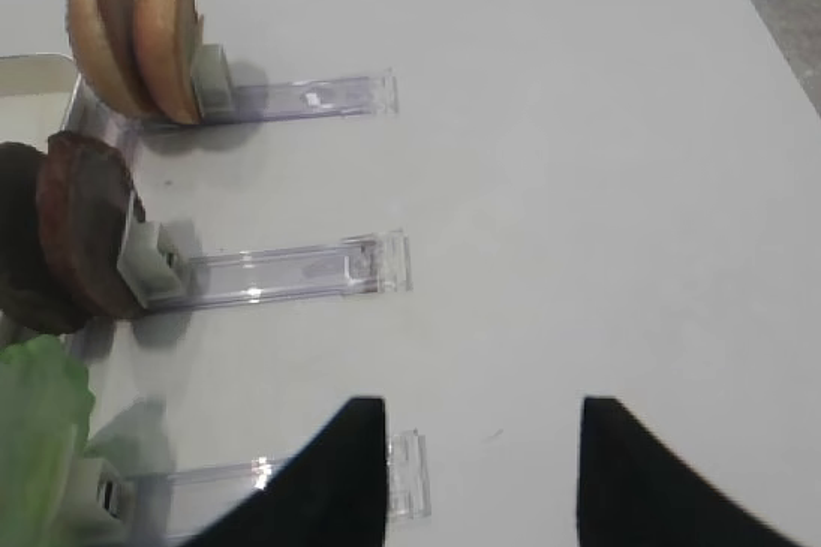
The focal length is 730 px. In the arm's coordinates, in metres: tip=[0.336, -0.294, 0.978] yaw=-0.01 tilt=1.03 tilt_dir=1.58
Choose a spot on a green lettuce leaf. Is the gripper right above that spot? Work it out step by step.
Green lettuce leaf: pixel (30, 453)
Spot straight below the gripper: below the picture
Gap right in the picture: about -0.169 m
Gap up in the picture: about 0.070 m
Picture right, in the arm's axes = (cos(yaw), sin(yaw)) = (cos(-0.01), sin(-0.01)) = (1.000, -0.010)
Picture up, in the arm's axes = (-sin(yaw), cos(yaw)) = (0.010, 1.000)
Move = gap right * picture right + gap up * picture up = -0.169 * (1.000, -0.010) + 0.070 * (0.010, 1.000) = (-0.168, 0.072) m
New position = tip + move = (0.336, -0.294) + (-0.168, 0.072) = (0.168, -0.222) m
Length of the move = sqrt((-0.168)^2 + 0.072^2) = 0.183 m
Lined up (within 0.02 m)? 0.183 >= 0.02, so no
